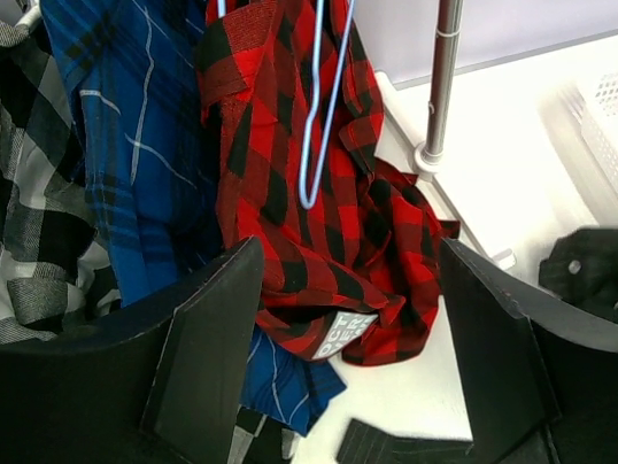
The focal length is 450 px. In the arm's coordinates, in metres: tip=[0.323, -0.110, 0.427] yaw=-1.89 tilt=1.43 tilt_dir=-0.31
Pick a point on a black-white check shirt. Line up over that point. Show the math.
Black-white check shirt: pixel (23, 177)
Going straight down, the gripper lands at: (367, 407)
Error right in the picture ≈ -0.211 m
Error up in the picture ≈ 0.089 m
Picture right, in the arm's axes = (cos(yaw), sin(yaw)) = (cos(-1.89), sin(-1.89)) = (-0.314, -0.949)
Picture up, in the arm's axes = (-sin(yaw), cos(yaw)) = (0.949, -0.314)
Move = error right × picture right + error up × picture up = -0.211 × (-0.314, -0.949) + 0.089 × (0.949, -0.314) = (0.151, 0.172) m
New position = tip + move = (0.323, -0.110) + (0.151, 0.172) = (0.474, 0.062) m
Distance to move = √(0.151² + 0.172²) = 0.229 m
Lined up before the move (within 0.02 m)? 0.229 ≥ 0.02, so no
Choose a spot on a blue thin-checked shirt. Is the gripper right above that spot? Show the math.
Blue thin-checked shirt: pixel (128, 108)
Going straight down, the gripper lands at: (367, 407)
Error right in the picture ≈ -0.149 m
Error up in the picture ≈ 0.133 m
Picture right, in the arm's axes = (cos(yaw), sin(yaw)) = (cos(-1.89), sin(-1.89)) = (-0.314, -0.949)
Picture up, in the arm's axes = (-sin(yaw), cos(yaw)) = (0.949, -0.314)
Move = error right × picture right + error up × picture up = -0.149 × (-0.314, -0.949) + 0.133 × (0.949, -0.314) = (0.173, 0.100) m
New position = tip + move = (0.323, -0.110) + (0.173, 0.100) = (0.496, -0.010) m
Distance to move = √(0.173² + 0.100²) = 0.200 m
Lined up (within 0.02 m)? 0.200 ≥ 0.02, so no
